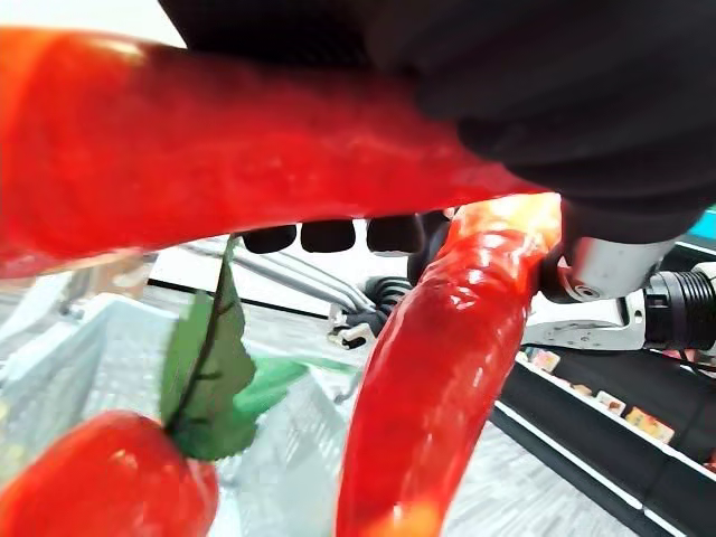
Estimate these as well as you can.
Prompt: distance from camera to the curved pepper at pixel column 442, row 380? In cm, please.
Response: 12.1

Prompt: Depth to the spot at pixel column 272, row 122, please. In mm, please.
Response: 62

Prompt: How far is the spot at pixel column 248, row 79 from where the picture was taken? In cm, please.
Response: 6.2

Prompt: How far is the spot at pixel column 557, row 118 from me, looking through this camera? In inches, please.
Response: 2.0

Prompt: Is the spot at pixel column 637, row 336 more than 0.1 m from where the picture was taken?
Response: Yes.

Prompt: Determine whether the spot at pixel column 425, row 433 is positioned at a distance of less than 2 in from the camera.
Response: No.

